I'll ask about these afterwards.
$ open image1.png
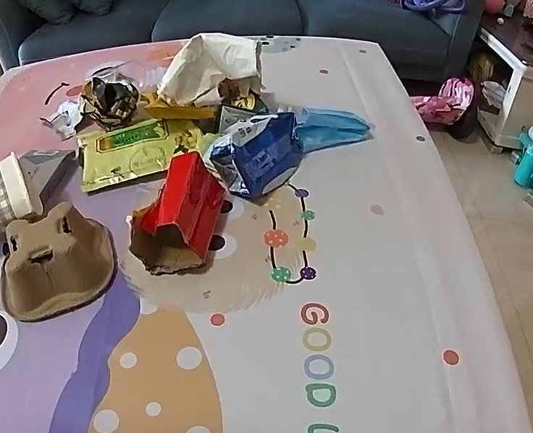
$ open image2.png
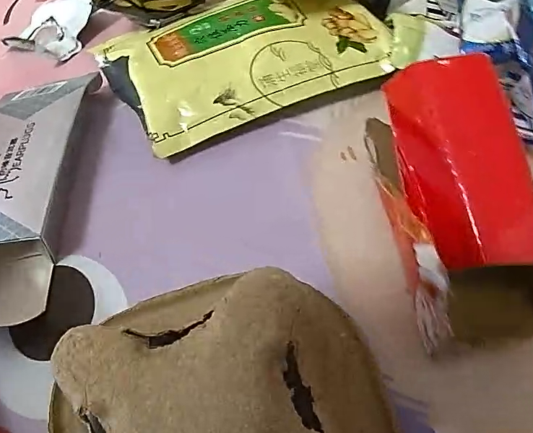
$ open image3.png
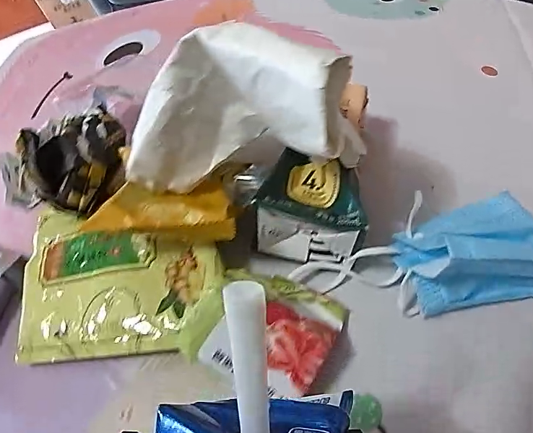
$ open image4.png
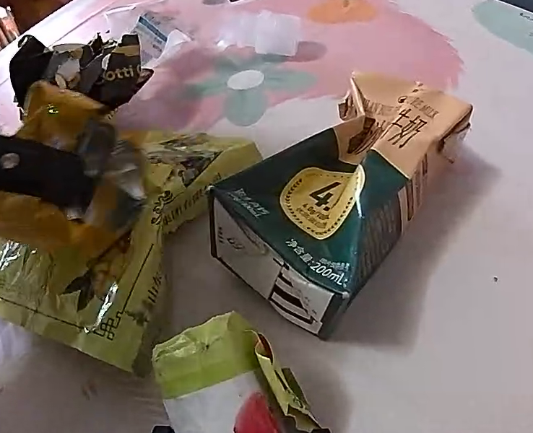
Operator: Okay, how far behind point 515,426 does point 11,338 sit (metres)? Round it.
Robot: 0.05 meters
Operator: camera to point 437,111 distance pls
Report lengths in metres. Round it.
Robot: 0.18 meters
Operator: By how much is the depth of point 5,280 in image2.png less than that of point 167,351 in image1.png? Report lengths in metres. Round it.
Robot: 0.14 meters
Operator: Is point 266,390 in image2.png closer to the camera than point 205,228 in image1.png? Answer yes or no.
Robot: yes
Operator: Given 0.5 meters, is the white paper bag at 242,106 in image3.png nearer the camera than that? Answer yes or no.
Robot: yes
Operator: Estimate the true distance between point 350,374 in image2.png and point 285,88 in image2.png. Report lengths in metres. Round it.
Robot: 0.13 meters
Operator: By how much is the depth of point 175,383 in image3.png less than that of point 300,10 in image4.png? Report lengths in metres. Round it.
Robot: 0.12 meters
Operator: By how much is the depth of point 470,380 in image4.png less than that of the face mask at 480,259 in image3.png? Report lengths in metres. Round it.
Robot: 0.06 meters
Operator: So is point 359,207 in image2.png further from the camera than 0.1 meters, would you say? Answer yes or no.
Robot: yes
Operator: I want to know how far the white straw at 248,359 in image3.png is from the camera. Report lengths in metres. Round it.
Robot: 0.09 meters
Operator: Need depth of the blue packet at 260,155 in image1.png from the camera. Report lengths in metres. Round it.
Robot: 0.40 meters
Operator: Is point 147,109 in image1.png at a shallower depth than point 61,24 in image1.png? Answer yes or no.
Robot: yes
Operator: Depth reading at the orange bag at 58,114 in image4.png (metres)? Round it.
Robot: 0.17 meters
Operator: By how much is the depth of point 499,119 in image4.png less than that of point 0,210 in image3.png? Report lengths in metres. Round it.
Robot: 0.10 meters
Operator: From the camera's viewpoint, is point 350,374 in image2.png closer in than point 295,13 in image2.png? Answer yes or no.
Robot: yes
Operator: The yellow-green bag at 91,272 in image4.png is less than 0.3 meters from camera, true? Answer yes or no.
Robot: yes
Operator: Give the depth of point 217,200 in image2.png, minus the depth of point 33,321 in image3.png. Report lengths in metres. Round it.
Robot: -0.07 meters
